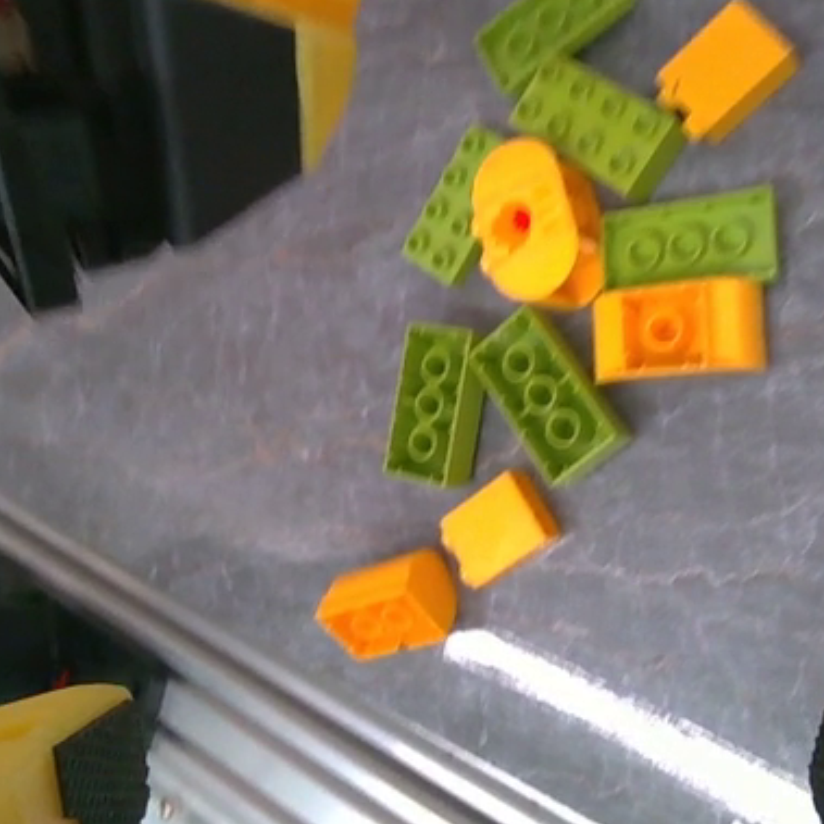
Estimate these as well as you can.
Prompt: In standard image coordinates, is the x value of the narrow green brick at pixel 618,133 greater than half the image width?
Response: yes

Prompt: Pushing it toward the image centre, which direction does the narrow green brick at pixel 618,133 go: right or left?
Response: left

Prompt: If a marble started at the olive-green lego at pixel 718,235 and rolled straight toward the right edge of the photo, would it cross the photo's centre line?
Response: no

